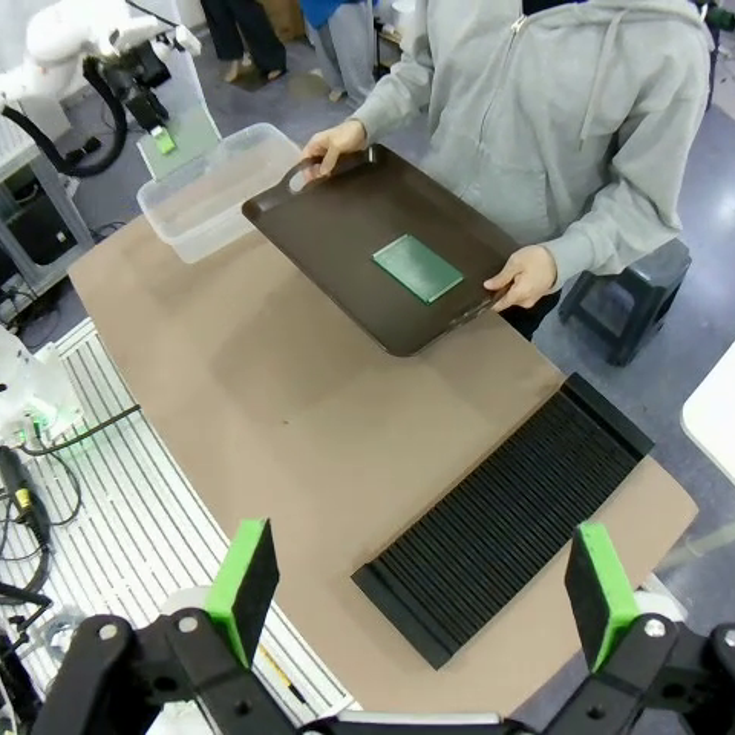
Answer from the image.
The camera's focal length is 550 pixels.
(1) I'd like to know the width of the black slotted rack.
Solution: 17.8 centimeters
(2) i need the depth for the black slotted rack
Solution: 79.0 centimeters
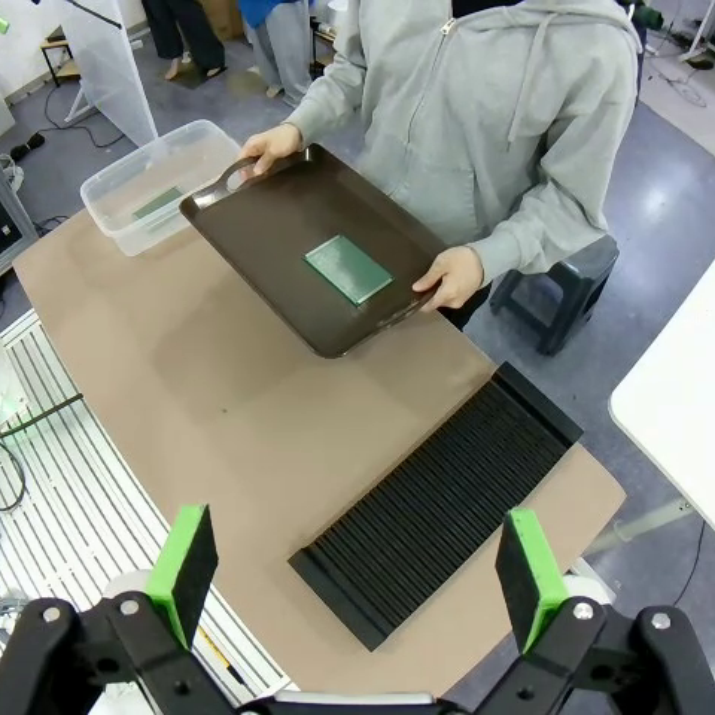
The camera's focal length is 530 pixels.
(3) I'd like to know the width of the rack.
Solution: 17.8 centimeters
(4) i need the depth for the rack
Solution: 79.1 centimeters
